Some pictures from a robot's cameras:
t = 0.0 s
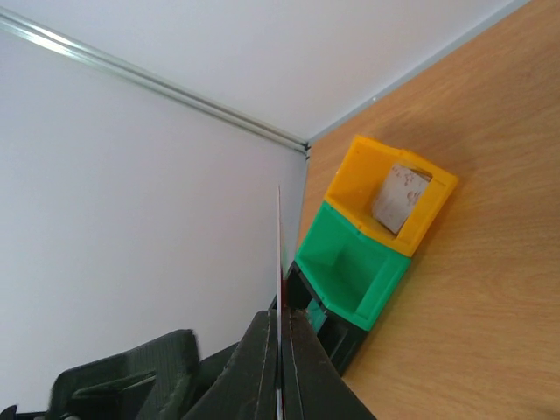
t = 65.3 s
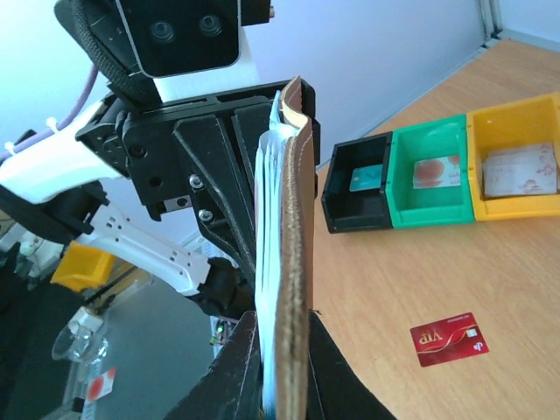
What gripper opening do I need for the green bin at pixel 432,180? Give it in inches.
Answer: roughly 4.7 inches
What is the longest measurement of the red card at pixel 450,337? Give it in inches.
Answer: roughly 3.3 inches
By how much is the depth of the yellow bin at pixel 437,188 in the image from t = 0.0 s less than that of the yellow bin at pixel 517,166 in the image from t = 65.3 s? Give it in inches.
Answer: 3.2 inches
